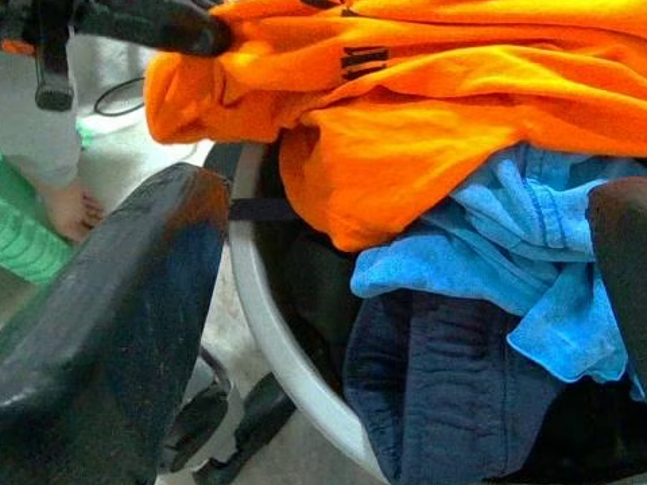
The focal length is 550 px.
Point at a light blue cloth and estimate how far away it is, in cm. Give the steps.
Location: (506, 243)
Edge pixels: (563, 379), (590, 156)
Apparent size = √((590 - 563)² + (379 - 156)²) = 225 px
Physical size ≈ 9.2 cm
Distance = focal length × physical size / apparent size = 550 × 9.2 / 225 = 22.5 cm
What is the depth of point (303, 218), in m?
0.287
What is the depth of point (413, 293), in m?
0.255
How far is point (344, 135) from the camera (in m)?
0.248
